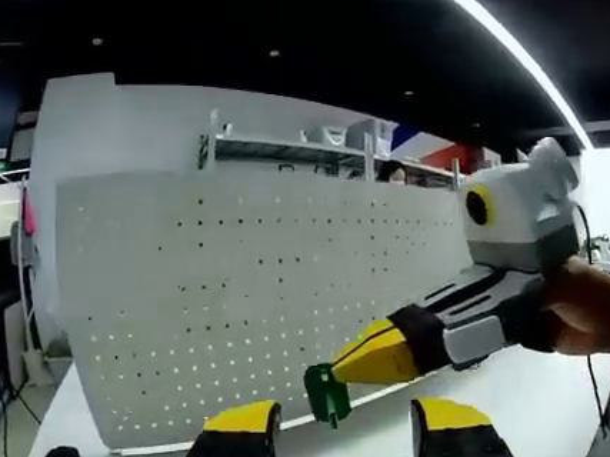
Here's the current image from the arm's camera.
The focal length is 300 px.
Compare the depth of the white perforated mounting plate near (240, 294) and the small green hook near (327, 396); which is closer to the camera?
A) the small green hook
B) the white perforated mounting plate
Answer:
A) the small green hook
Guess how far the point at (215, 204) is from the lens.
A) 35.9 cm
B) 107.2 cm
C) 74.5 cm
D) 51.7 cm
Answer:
A) 35.9 cm
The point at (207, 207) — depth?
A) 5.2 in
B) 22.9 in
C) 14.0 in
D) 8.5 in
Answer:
C) 14.0 in
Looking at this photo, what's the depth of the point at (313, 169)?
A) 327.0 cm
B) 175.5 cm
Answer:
A) 327.0 cm
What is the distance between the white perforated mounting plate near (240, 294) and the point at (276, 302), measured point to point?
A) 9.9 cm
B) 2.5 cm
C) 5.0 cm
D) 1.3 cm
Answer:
C) 5.0 cm
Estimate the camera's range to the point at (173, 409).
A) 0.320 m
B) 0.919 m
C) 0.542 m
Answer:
A) 0.320 m
